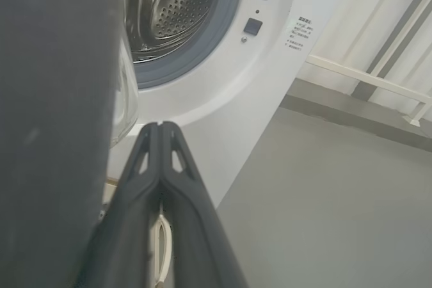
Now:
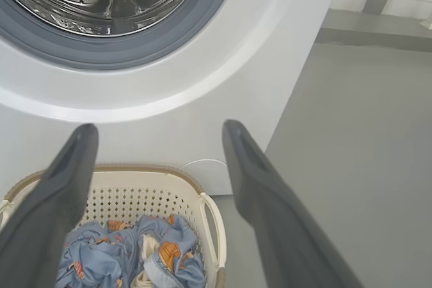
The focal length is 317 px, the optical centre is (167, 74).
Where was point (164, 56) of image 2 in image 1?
[153, 87]
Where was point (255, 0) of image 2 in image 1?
[236, 57]
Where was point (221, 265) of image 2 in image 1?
[161, 279]
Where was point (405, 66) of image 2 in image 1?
[381, 154]
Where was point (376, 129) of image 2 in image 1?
[339, 205]
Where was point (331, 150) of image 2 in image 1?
[292, 214]
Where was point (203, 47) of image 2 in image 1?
[187, 86]
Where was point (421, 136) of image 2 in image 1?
[381, 221]
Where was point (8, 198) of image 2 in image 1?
out of view
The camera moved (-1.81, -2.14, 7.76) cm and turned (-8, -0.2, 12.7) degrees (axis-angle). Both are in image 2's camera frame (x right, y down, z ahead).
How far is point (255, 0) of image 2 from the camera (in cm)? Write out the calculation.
Same point in image 1: (236, 57)
Lens distortion: small
Corrected for the turn = (236, 57) rotated by (8, 0.2, -12.7) degrees = (228, -3)
Parallax in x = 228 − 255 = -27 px
Pixels from centre = 228 − 167 = 61 px
Depth = (focal length × move right − pixels from centre × move ahead) ÷ parallax = (317 × (-1.81) − 61 × 7.76) ÷ (-27) = (-573.77 − 473.36) ÷ (-27) = -1047.13 ÷ (-27) = 38.8 cm
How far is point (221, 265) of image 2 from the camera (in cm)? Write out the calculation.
Same point in image 1: (161, 279)
Lens distortion: small
Corrected for the turn = (161, 279) rotated by (8, 0.2, -12.7) degrees = (200, 218)
Parallax in y = 218 − 265 = -47 px
Pixels from centre = 218 − 74 = 144 px
Depth = (focal length × move down − pixels from centre × move ahead) ÷ parallax = (317 × (-2.14) − 144 × 7.76) ÷ (-47) = (-678.38 − 1117.44) ÷ (-47) = -1795.82 ÷ (-47) = 38.2 cm
